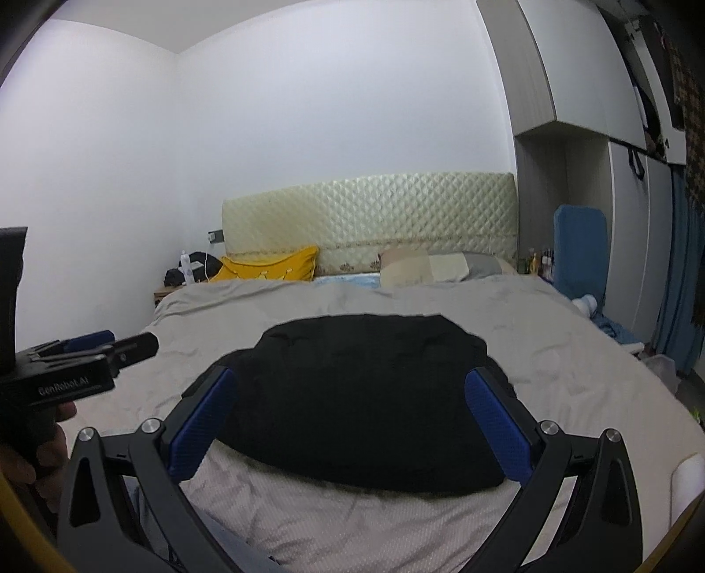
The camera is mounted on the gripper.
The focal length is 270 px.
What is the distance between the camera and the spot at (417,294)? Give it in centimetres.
100.8cm
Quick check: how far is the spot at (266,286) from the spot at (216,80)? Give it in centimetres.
161.6cm
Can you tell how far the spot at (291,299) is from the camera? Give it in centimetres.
108.0cm
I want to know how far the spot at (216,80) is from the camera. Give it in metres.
1.328m
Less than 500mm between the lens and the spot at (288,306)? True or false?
false
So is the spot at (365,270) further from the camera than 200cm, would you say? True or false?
false
